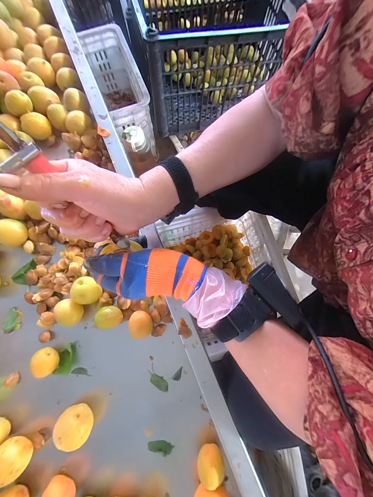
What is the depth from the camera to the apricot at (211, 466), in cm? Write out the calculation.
Opposite edges: (211, 443), (210, 490)
Physical size parallel to the image plane ≈ 6.8 cm
Size in the image = √((211 - 210)² + (490 - 443)²) = 47 px
Focal length ≈ 190 px
Depth = focal length · physical size / size in the image = 190 · 6.8 / 47 = 27.5 cm
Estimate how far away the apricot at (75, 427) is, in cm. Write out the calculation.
Opposite edges: (85, 403), (61, 451)
Physical size parallel to the image plane ≈ 7.9 cm
Size in the image = √((85 - 61)² + (451 - 403)²) = 54 px
Depth = focal length · physical size / size in the image = 190 · 7.9 / 54 = 27.8 cm
